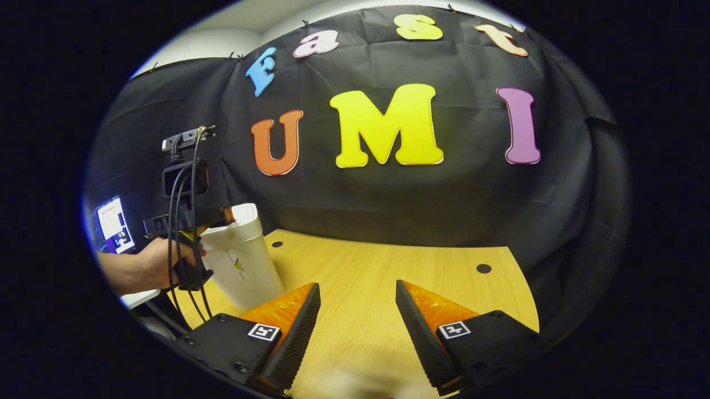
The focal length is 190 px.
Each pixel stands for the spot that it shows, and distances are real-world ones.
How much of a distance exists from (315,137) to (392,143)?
0.284 m

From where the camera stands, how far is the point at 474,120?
435mm

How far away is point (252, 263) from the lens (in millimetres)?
355

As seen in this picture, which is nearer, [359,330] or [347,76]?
[359,330]

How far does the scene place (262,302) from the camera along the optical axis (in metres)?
0.398

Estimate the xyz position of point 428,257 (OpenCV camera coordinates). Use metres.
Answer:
(0.258, 0.230, 0.581)

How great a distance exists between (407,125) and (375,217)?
379 mm

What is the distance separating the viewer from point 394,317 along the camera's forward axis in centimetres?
35.6

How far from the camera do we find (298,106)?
2.071 feet

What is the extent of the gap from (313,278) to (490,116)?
2.723 feet

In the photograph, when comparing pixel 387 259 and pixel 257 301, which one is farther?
pixel 387 259

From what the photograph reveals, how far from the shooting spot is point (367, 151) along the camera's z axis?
0.584m

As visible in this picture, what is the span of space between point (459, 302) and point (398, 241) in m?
0.365

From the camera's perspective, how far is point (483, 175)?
1.578 feet

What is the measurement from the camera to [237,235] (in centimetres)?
31.8

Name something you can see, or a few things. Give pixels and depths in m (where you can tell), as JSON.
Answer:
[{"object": "wooden worktop", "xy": [392, 288]}, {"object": "white garbage bin", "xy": [242, 266], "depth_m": 0.340}, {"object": "black cloth wall", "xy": [392, 203], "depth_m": 0.618}]

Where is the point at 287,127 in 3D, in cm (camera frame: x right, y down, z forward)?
(-28.0, -33.6, 66.8)

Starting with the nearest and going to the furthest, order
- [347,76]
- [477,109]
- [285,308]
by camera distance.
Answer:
[285,308] → [477,109] → [347,76]
